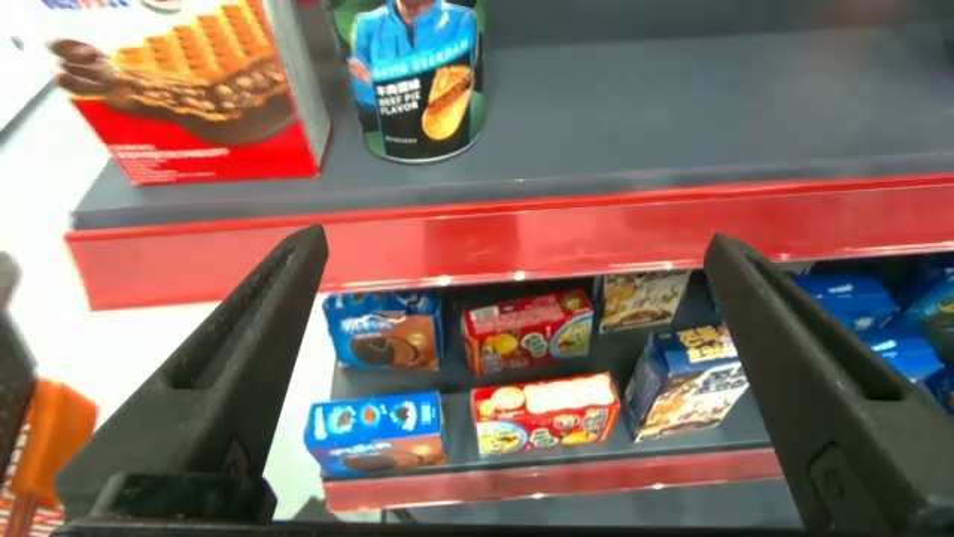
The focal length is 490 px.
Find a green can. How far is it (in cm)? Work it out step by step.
Pixel: (418, 75)
Opposite edges: (351, 81), (482, 81)
Size in the image = 482 - 351 = 131 px
Real size ≈ 6.1 cm
Depth = focal length * real size / size in the image = 490 * 6.1 / 131 = 22.8 cm
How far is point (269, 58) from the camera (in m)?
0.201
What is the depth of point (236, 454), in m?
0.081
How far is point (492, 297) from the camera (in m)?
0.589
